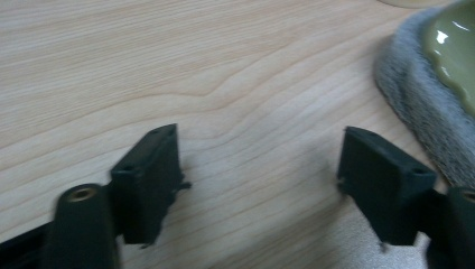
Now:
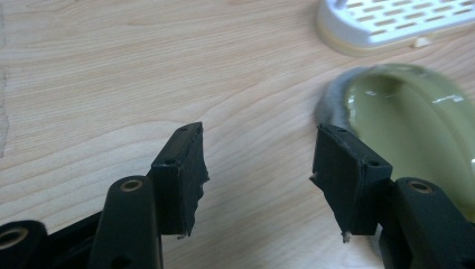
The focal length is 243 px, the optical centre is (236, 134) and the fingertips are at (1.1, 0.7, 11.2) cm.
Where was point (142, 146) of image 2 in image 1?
[139, 128]
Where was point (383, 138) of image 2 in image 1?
out of view
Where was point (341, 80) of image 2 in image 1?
[412, 23]
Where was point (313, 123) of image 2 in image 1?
[373, 88]
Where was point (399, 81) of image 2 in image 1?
out of view
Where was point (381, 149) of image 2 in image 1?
out of view
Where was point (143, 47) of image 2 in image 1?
[139, 10]
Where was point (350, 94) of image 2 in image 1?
[435, 34]
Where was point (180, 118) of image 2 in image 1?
[191, 90]
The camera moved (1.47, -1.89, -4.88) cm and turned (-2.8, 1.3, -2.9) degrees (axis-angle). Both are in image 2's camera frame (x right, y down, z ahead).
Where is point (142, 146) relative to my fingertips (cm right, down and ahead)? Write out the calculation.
Same point in image 1: (139, 128)
Lens distortion: small
With the camera's turn undone = (139, 128) rotated by (2.8, -1.3, 2.9) degrees = (133, 111)
Shift in y = 111 - 146 = -35 px
Pixels from centre = 111 - 134 = -23 px
Depth = (focal length * move down - pixels from centre * move ahead) / shift = (243 * (-1.89) - (-23) * (-4.88)) / (-35) = (-459.27 - 112.24) / (-35) = -571.51 / (-35) = 16.3 cm
Right of the camera = (x - centre x) * depth / focal length = (142 - 236) * 16.3 / 243 = -6.3 cm
Down from the camera = (y - centre y) * depth / focal length = (146 - 134) * 16.3 / 243 = 0.8 cm
From the fingertips = (right, down, depth) - fingertips = (-6.3, 0.8, 16.3) - (1.1, 0.7, 11.2) = (-7.4, 0.1, 5.1) cm
Would the fingertips close on that exact spot? no
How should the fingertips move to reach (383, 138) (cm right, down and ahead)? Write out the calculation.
Same point in image 1: out of view, so can't triangulate
Depth by eye ~ 14.1 cm
Right of the camera = (x - centre x) * depth / focal length = (383 - 236) * 14.1 / 243 = 8.5 cm
Down from the camera = (y - centre y) * depth / focal length = (138 - 134) * 14.1 / 243 = 0.2 cm
From the fingertips = (right, down, depth) - fingertips = (8.5, 0.2, 14.1) - (1.1, 0.7, 11.2) = (7.4, -0.5, 2.9) cm
Would the fingertips close on that exact spot? no
